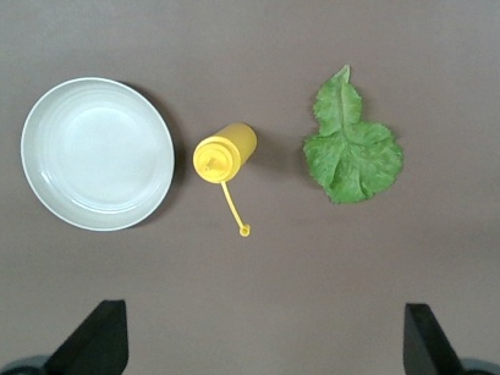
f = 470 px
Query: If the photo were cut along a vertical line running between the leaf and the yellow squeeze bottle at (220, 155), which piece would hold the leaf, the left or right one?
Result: right
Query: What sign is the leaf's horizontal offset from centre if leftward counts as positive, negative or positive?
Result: negative
